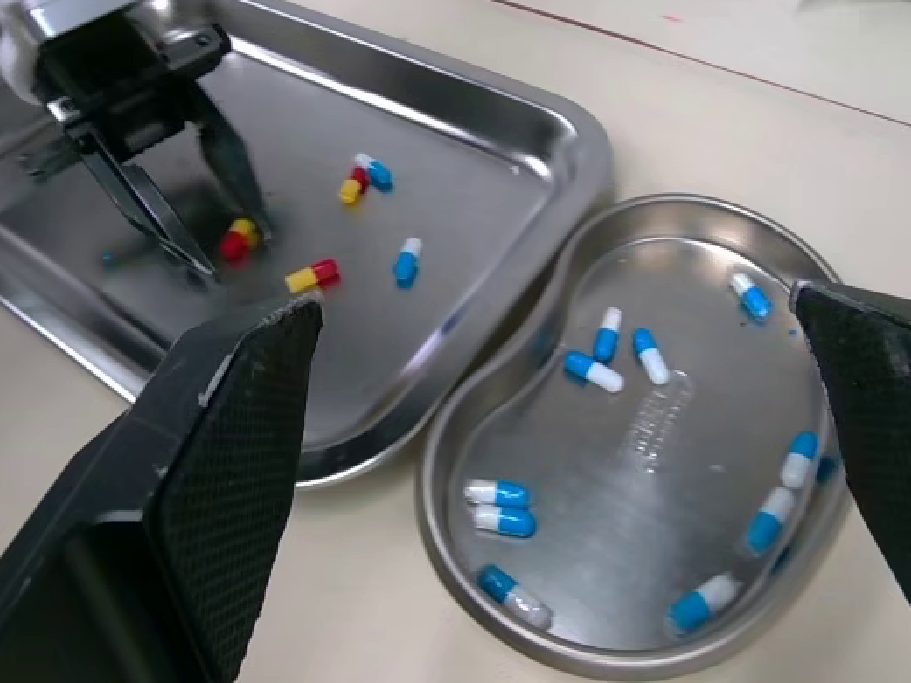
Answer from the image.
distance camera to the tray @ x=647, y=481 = 21.8 cm
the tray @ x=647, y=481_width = 11.2 cm
